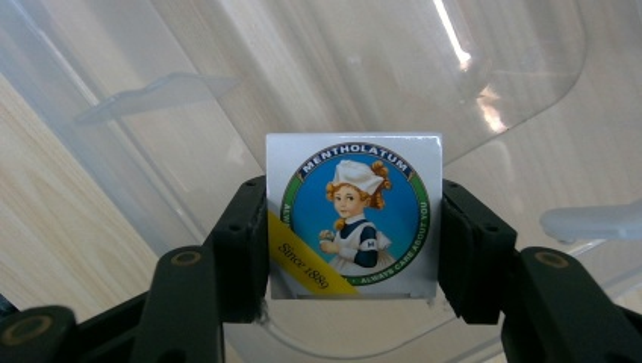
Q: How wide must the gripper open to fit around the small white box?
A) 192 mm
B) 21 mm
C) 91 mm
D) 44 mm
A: D
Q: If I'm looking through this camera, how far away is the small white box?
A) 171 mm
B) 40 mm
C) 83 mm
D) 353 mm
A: C
